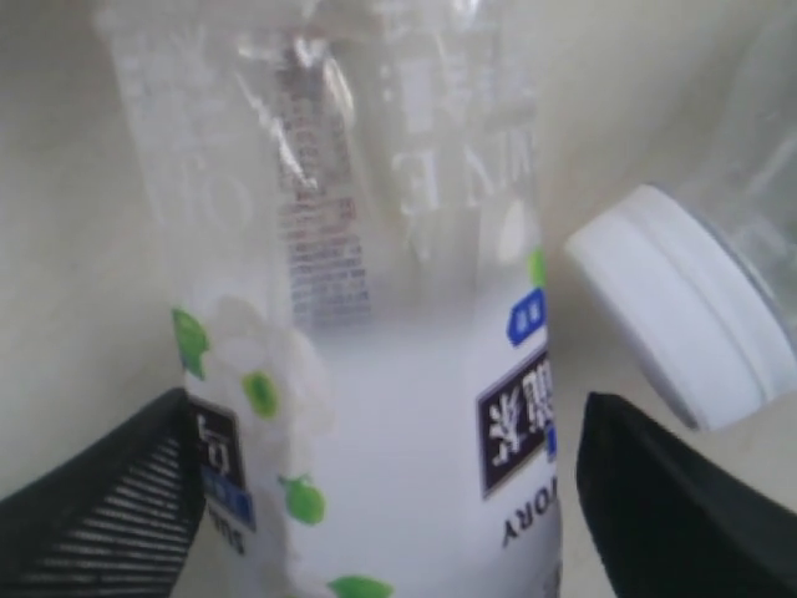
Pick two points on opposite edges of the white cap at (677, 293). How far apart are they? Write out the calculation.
Actual span ≈ 3.7 cm
Edges: (618, 202), (754, 410)
Span in pixels = sqrt((754 - 618)^2 + (410 - 202)^2) = 249 px
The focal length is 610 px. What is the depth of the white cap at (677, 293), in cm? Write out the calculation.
Distance = focal length * actual span / span in pixels = 610 * 3.7 / 249 = 9.1 cm
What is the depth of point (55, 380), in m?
0.152
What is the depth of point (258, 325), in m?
0.080
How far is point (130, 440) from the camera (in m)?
0.092
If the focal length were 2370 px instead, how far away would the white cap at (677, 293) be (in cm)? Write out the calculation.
Distance = focal length * actual span / span in pixels = 2370 * 3.7 / 249 = 35.2 cm
